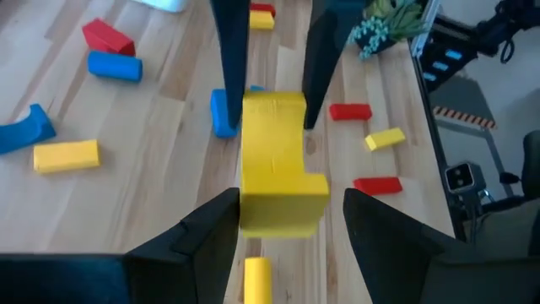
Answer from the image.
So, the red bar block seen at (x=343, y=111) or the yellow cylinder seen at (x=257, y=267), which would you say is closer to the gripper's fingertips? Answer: yellow cylinder
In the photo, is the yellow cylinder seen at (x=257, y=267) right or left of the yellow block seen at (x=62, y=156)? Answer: right
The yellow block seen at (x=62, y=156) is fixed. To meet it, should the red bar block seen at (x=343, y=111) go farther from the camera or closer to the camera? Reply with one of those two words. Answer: closer
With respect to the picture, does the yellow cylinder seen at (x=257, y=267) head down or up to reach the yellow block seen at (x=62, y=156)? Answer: up
